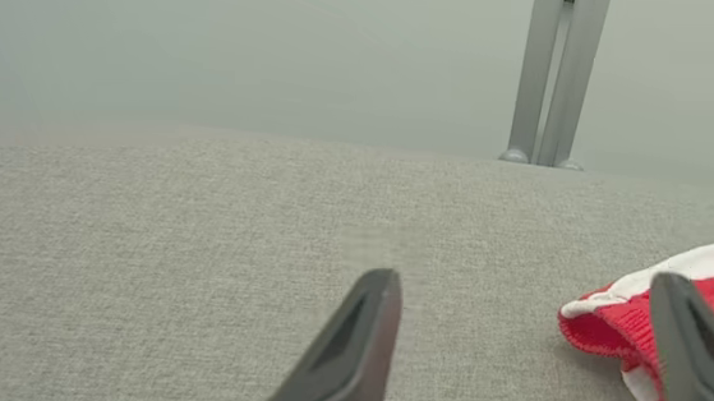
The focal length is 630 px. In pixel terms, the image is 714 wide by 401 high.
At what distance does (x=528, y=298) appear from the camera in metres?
0.289

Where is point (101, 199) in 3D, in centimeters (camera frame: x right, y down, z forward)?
(-12.8, 0.1, 35.9)

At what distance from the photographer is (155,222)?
1.112ft

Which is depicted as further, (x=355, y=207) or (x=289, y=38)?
(x=289, y=38)

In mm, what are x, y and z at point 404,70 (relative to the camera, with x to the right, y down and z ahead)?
(57, -149, 739)

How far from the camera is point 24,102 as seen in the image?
812 millimetres

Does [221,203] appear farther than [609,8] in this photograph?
No

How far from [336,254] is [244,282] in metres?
0.046

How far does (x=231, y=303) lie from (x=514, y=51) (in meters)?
0.531

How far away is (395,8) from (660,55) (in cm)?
30.5

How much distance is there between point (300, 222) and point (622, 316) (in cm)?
17.8

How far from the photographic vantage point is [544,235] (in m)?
0.340

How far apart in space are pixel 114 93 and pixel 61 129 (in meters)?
0.372

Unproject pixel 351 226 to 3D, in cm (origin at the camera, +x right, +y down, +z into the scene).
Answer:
(-0.2, 1.4, 34.1)

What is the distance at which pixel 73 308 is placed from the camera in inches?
11.14

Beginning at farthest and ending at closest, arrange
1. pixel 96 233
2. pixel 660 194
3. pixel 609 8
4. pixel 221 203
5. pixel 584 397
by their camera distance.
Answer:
pixel 609 8 > pixel 660 194 > pixel 221 203 > pixel 96 233 > pixel 584 397

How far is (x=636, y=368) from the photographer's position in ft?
0.787

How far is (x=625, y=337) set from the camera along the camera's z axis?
0.749 feet

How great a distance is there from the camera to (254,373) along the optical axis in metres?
0.249

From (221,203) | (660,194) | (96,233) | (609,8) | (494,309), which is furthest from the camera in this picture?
(609,8)

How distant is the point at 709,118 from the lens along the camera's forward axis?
2.300 ft

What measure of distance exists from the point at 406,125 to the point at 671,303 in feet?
2.273

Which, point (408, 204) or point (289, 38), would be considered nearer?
point (408, 204)
